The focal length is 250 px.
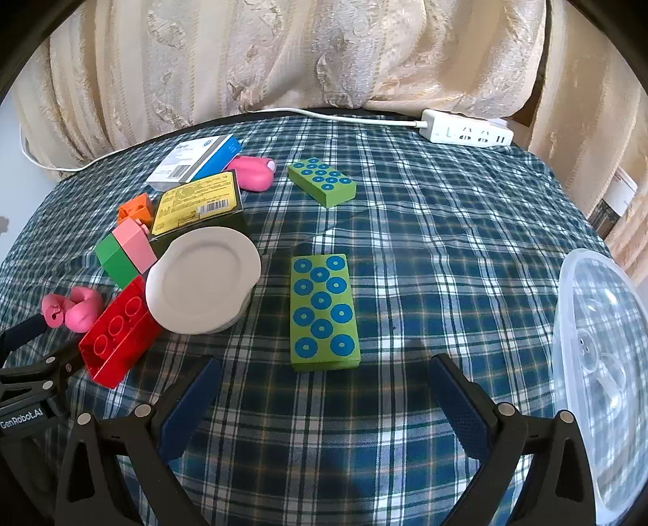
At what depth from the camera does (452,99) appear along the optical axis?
23.7cm

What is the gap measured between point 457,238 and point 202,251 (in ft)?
0.565

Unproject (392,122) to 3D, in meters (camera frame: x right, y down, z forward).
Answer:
(0.088, -0.215, 0.272)

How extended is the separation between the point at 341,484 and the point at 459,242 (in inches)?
6.66

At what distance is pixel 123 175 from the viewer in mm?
265

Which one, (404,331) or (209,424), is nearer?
(209,424)

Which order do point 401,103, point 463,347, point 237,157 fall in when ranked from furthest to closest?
1. point 401,103
2. point 237,157
3. point 463,347

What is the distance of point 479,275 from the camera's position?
0.476 ft

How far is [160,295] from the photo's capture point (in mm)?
108

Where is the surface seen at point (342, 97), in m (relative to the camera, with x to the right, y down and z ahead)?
(0.026, -0.290, 0.306)

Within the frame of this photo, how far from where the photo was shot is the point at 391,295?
137 mm

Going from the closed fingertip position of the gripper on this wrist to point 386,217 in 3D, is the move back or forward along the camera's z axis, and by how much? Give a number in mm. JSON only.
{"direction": "forward", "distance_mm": 49}

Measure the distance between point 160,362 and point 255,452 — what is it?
72 mm

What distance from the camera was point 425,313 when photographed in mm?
130

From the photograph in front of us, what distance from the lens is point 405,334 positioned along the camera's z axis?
0.405 ft

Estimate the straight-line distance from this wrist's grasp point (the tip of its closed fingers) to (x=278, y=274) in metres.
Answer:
0.054

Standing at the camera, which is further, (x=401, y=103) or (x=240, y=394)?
(x=401, y=103)

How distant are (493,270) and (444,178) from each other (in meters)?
0.124

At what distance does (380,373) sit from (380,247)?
82mm

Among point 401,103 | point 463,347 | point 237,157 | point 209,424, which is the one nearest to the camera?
point 209,424

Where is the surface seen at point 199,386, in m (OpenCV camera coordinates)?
(-0.049, 0.039, 0.082)

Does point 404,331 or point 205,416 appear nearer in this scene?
point 205,416

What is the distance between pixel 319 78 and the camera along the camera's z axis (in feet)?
0.927

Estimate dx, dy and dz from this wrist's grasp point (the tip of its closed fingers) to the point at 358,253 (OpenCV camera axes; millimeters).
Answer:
(20, -56, 27)

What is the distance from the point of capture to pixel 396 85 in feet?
0.961

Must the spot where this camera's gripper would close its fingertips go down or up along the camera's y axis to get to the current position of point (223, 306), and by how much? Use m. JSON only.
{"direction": "up", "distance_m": 0.026}

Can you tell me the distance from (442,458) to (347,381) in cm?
6.1
